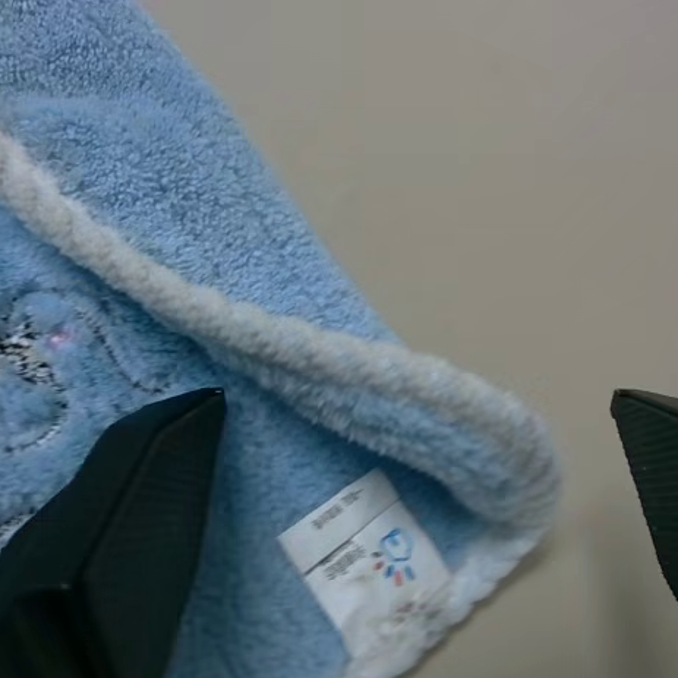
### Measure the width of the small white tag at (372, 568) from the image. I need it in centimeters.
2.2 centimeters

### Please estimate how far the small white tag at (372, 568) lies from the towel at (106, 258). I need it in centimeters.
7.1 centimeters

### What's the depth to the towel? I need it in centimeters.
9.7 centimeters

